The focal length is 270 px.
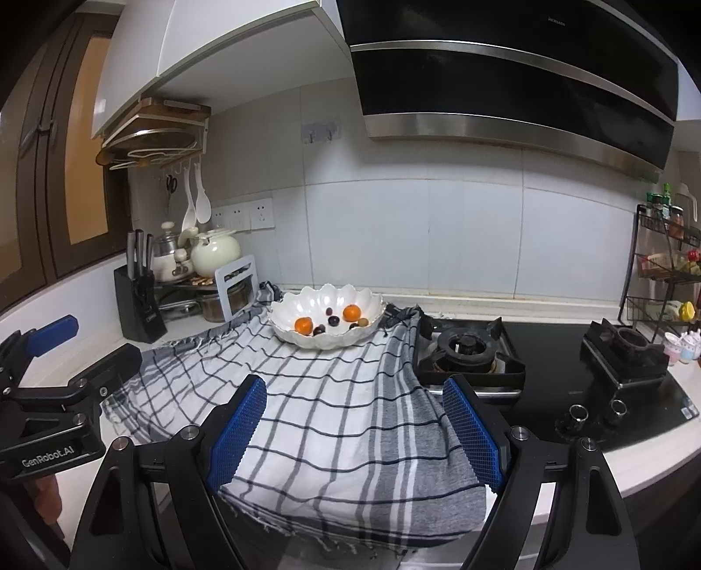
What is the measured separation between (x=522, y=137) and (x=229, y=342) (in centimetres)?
84.8

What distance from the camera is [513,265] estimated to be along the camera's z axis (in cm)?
64.1

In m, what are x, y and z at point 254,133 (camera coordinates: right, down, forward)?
(-0.302, -0.506, 0.659)

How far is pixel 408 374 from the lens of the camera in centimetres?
43.0

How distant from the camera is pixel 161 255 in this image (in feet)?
2.296

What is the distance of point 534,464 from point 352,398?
16.03 inches

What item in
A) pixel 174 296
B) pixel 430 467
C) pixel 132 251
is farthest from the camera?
pixel 174 296

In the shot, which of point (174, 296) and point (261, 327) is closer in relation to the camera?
point (261, 327)

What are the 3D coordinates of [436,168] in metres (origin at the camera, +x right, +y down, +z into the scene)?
(0.205, -0.334, 0.599)

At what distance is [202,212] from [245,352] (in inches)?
17.52

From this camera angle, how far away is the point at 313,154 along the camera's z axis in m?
0.655

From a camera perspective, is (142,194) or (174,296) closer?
(142,194)

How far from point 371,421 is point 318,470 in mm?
111

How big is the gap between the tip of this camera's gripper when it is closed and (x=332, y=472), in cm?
25.6

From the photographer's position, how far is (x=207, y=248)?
670 millimetres

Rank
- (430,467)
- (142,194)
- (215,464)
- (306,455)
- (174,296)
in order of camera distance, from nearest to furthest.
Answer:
(215,464), (430,467), (306,455), (142,194), (174,296)

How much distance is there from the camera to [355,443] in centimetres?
34.5

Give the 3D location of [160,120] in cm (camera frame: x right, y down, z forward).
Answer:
(-48.5, -45.3, 42.6)

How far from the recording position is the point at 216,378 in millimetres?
489

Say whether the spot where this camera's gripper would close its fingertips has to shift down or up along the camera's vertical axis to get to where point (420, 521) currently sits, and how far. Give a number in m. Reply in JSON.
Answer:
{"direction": "down", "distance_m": 0.214}

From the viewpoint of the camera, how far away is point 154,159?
556 mm

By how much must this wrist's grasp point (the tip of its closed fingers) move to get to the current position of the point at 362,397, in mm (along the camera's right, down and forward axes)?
(13, 127, 314)

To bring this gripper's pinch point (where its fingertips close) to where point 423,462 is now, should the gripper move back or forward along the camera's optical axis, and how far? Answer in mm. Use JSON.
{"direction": "forward", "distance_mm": 167}

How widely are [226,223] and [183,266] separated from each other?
0.200 metres

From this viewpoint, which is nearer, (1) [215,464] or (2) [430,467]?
(1) [215,464]

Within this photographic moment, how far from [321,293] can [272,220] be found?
269 mm

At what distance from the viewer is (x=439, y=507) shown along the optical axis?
0.756 ft
